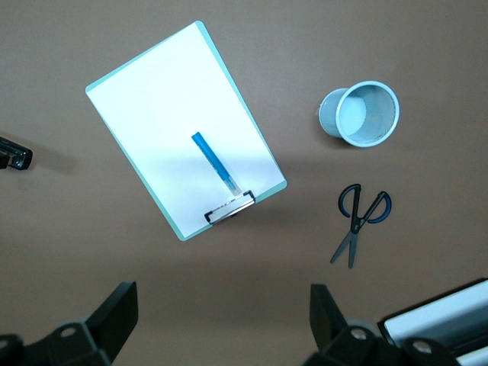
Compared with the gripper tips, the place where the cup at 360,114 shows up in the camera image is higher.
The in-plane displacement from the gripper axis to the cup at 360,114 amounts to 207 mm right and 138 mm up.
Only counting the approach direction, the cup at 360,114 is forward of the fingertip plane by 350 mm.
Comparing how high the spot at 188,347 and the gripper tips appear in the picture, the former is lower.
